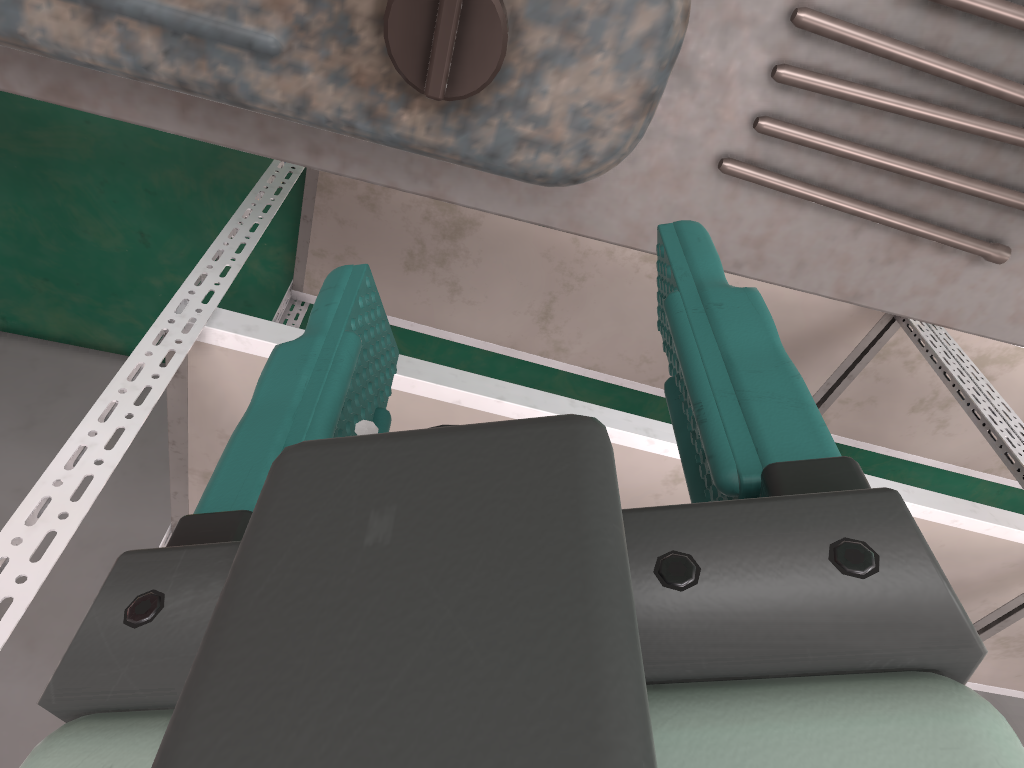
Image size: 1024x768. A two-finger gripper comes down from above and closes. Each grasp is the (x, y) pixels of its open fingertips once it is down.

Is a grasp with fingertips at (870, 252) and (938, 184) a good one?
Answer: No

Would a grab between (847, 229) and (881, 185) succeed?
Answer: Yes

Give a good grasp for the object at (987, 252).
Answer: [[850, 230], [883, 184]]

